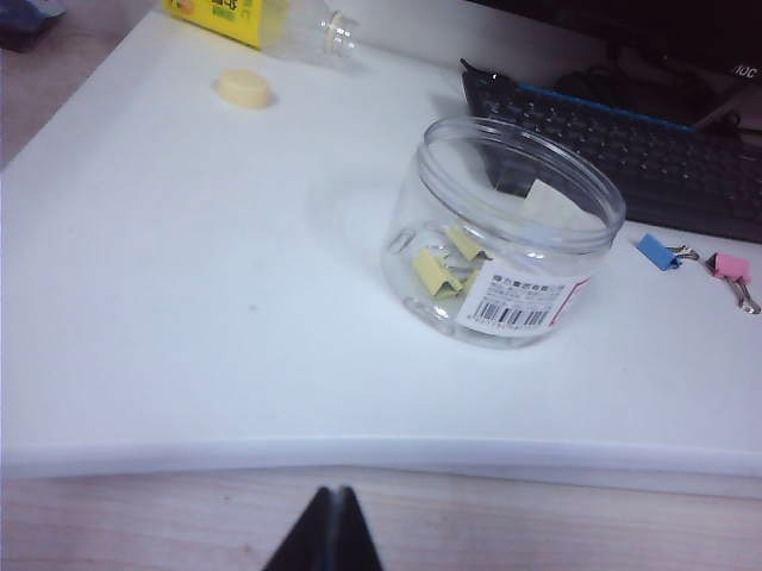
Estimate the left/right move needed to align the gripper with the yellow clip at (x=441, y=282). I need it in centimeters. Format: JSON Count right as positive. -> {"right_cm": 3.0}
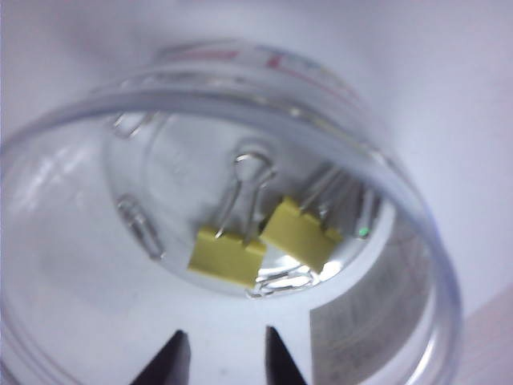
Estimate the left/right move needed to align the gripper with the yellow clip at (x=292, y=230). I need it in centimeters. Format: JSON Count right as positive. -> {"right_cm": 1.9}
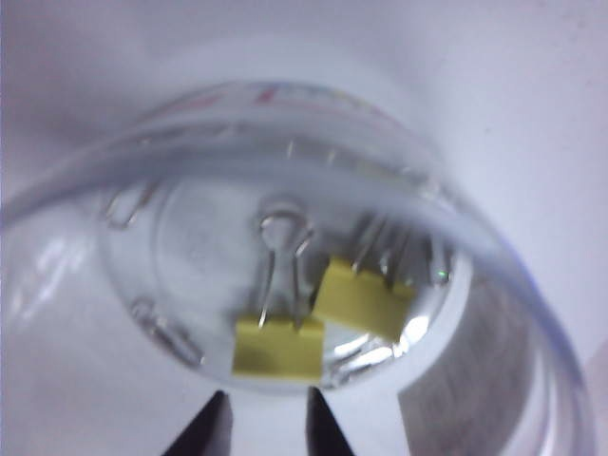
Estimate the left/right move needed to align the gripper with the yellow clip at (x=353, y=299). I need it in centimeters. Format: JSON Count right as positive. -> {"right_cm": 2.0}
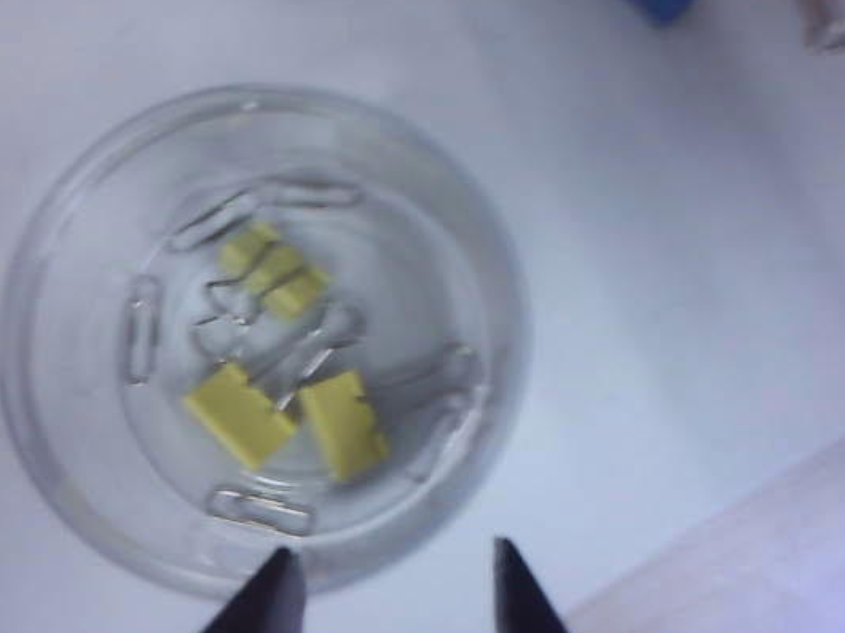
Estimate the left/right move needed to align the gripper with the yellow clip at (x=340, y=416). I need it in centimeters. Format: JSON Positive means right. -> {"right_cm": -2.6}
